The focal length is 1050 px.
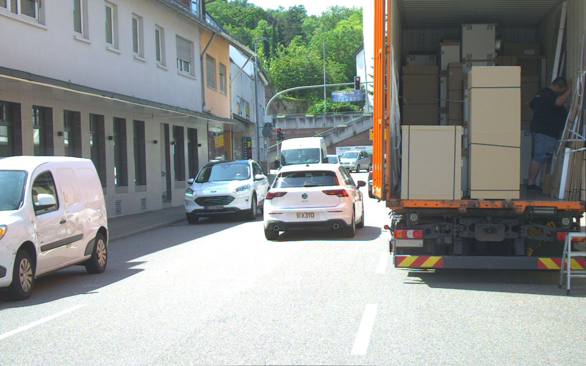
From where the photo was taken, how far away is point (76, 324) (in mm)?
10269

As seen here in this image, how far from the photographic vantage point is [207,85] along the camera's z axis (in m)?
39.7

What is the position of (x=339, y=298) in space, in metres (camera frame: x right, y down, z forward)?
(0.54, 1.32, 11.65)

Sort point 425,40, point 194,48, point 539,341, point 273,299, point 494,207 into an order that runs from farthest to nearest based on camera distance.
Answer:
point 194,48
point 425,40
point 494,207
point 273,299
point 539,341

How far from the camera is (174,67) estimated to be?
3505cm

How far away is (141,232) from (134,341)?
15.7 meters

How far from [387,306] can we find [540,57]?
809 cm

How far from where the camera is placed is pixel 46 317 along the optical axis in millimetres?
11082

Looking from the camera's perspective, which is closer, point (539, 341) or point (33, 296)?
point (539, 341)

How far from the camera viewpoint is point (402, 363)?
8.02m

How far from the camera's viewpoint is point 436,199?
1275cm

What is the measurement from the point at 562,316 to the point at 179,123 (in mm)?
26218

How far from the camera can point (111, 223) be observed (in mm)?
15893

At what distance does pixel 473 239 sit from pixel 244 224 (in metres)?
13.6

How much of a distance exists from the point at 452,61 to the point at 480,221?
477 cm

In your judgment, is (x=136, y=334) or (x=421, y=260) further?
(x=421, y=260)

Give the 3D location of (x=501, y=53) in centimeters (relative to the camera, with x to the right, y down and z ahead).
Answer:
(342, -202, 1700)

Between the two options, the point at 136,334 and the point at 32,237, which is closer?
the point at 136,334

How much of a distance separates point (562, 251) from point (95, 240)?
21.7 feet

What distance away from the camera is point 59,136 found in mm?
25341

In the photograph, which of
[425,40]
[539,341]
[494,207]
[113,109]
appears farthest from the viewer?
[113,109]

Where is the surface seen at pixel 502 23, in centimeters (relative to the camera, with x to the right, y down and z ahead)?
(377, -276, 1866)

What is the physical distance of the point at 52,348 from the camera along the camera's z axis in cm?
891
